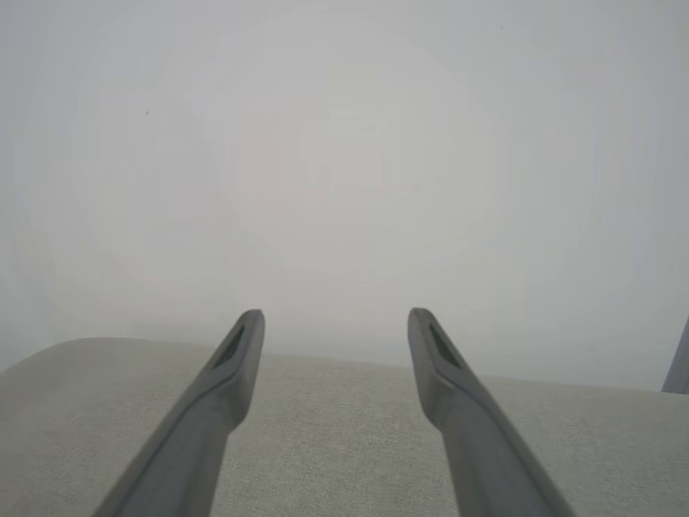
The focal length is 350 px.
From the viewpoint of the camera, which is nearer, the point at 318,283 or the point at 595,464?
the point at 595,464

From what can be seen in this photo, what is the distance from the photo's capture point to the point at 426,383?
0.283 feet

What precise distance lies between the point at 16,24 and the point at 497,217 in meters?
0.789

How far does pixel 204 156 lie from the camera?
20.91 inches

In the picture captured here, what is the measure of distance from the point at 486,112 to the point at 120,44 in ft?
1.704

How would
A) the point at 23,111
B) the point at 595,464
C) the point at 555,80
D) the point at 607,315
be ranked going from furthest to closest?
the point at 23,111, the point at 607,315, the point at 555,80, the point at 595,464

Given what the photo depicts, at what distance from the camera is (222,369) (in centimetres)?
8.3

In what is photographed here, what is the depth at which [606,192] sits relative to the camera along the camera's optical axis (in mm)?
423

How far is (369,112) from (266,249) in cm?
25.9

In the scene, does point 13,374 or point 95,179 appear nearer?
point 13,374

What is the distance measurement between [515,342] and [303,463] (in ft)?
1.163

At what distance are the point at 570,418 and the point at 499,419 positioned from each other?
362 millimetres

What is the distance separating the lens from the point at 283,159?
50.3cm

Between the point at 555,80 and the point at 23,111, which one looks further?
the point at 23,111

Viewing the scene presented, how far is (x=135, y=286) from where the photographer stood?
2.204 ft

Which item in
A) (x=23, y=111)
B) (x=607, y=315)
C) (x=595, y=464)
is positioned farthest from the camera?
(x=23, y=111)

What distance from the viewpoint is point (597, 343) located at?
489 mm

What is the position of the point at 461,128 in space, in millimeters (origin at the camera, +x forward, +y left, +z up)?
(434, -141, 158)

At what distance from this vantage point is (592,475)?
11.38 inches

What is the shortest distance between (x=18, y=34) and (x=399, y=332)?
778 mm

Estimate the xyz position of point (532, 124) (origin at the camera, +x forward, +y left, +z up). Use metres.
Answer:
(0.415, -0.217, 0.155)

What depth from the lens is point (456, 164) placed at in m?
0.451

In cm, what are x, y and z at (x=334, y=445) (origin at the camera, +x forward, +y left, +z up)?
(32.8, 0.9, -17.3)
